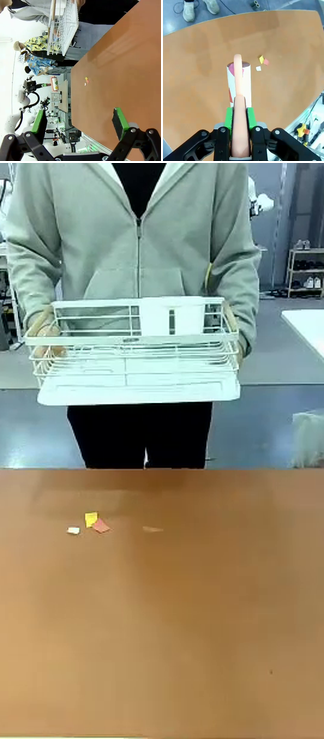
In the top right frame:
Tell me the distance from the camera to the lint roller at (239, 82). (in metres)
~0.177 metres

Judging from the image, how far is the lint roller at (239, 82) from the spot at (249, 81)? (in metres)
~0.033 metres

What's the depth of the spot at (169, 52) in this frame? (in metres)
~0.321 metres

The spot at (321, 52) is how far from the camera? (in metres)
~0.753 metres

